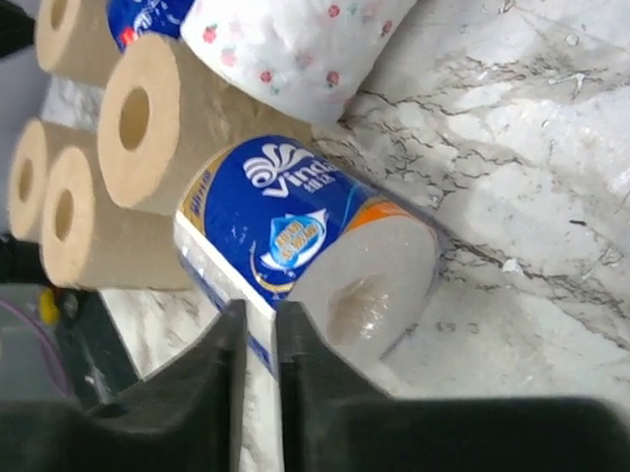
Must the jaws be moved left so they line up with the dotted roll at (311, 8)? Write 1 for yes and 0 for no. 0
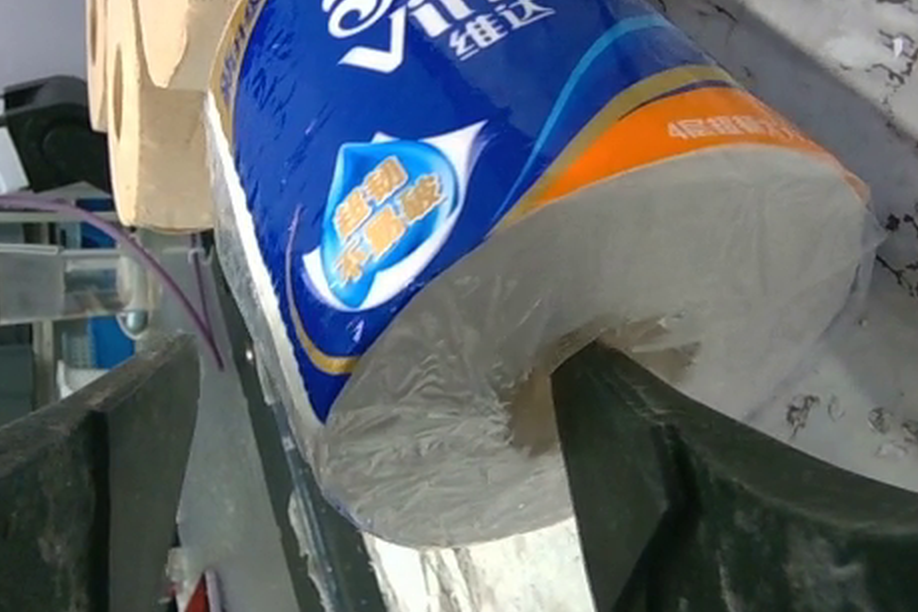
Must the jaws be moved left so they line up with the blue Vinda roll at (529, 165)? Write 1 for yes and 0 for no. 0
